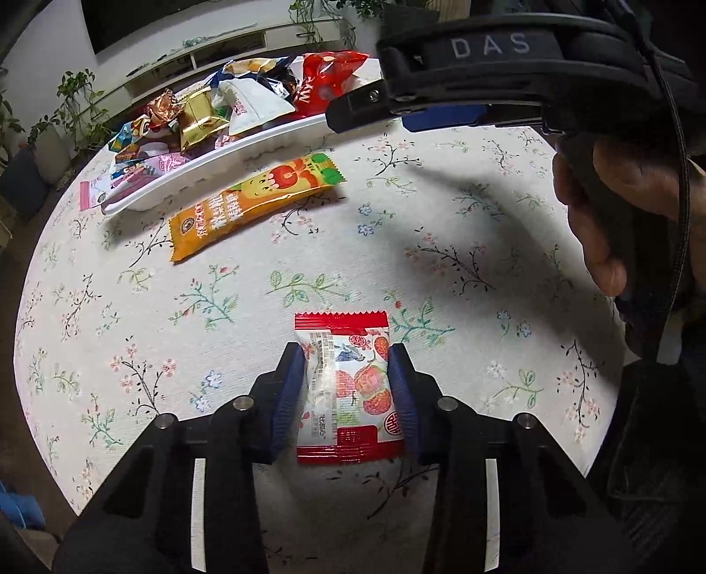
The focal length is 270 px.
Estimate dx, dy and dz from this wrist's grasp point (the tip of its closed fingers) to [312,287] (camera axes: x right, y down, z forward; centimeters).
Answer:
(-1.7, -3.4, 1.2)

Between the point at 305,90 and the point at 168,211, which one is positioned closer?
the point at 168,211

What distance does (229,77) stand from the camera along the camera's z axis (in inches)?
8.70

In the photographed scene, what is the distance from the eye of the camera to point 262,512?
0.086m

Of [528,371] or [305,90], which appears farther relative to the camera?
[305,90]

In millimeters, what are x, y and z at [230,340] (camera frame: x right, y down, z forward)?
(-59, 28, 128)

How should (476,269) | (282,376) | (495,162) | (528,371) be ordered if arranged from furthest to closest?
(495,162) → (476,269) → (528,371) → (282,376)

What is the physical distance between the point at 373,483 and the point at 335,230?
0.137 metres

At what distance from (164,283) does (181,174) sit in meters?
0.078

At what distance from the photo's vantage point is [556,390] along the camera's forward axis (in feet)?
0.354

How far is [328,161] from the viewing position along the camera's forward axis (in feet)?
0.568

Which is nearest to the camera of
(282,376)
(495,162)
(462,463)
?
(462,463)

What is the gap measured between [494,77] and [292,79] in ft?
0.791

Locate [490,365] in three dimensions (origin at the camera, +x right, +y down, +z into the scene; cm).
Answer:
(7.2, 4.0, 11.9)

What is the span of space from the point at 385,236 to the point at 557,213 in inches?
6.32

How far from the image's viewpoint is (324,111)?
0.688 ft

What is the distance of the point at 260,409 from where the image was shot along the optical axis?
0.246ft

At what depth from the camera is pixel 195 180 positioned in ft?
0.586

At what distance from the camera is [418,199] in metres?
0.176

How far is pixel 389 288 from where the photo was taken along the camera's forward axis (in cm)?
14.2

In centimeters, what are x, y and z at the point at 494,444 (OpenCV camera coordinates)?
(4.4, 4.7, 6.2)

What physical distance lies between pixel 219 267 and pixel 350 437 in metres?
0.117

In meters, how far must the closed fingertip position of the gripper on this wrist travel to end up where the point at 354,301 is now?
0.028

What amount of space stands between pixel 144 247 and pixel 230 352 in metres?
0.114

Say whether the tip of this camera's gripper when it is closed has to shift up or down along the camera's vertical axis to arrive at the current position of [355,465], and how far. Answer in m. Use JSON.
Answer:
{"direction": "down", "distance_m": 0.042}

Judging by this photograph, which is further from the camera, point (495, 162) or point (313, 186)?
point (495, 162)

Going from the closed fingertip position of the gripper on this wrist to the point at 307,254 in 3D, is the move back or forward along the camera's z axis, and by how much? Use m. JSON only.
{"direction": "forward", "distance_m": 0.022}
